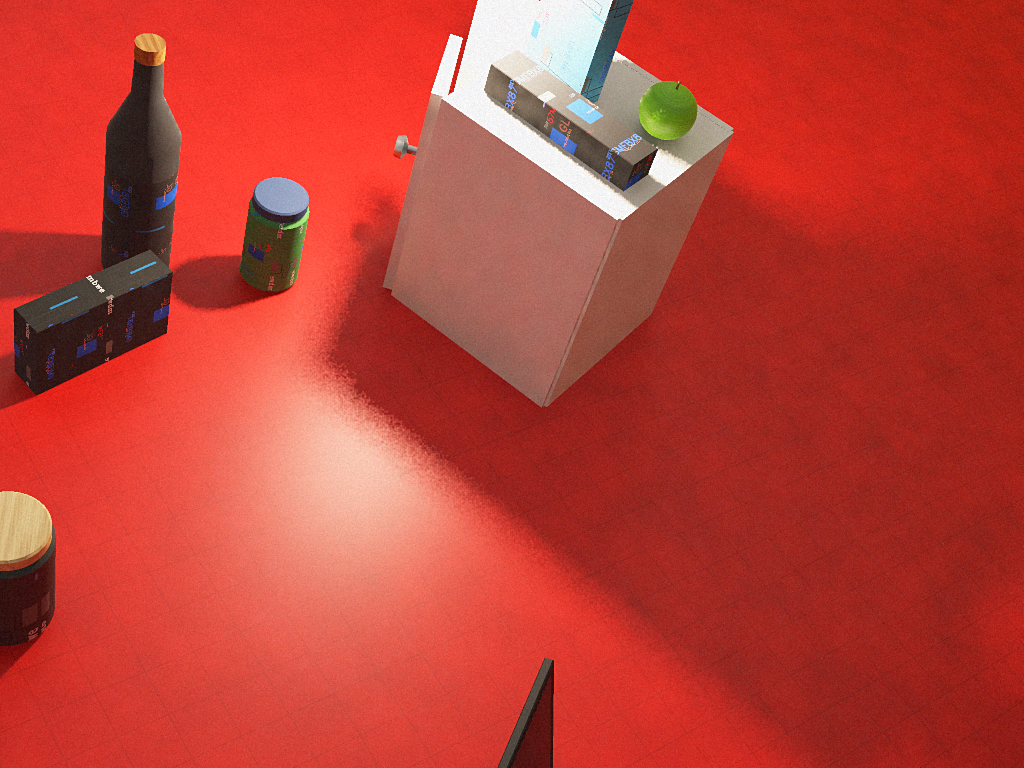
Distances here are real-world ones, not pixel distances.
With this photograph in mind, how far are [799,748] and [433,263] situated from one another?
651 millimetres

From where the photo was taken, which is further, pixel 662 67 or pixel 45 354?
pixel 662 67

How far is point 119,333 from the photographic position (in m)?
1.493

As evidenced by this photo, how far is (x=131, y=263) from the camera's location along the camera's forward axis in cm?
148.1

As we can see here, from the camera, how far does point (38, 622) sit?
4.158ft

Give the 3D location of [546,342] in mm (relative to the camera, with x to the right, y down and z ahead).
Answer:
(38, -45, 1561)

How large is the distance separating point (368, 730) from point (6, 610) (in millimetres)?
337

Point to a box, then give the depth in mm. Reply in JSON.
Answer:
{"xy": [91, 321], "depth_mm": 1444}

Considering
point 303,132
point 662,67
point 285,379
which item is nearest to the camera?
point 285,379

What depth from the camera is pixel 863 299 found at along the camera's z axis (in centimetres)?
188.8

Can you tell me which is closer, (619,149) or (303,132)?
(619,149)

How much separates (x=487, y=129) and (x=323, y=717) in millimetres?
602

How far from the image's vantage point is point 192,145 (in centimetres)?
176.7

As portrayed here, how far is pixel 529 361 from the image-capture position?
5.228 feet

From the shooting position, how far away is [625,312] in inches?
65.11

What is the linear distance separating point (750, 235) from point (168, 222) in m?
0.786

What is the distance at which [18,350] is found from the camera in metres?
1.442

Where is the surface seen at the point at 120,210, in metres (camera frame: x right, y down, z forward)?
(-0.416, -0.184, 1.516)
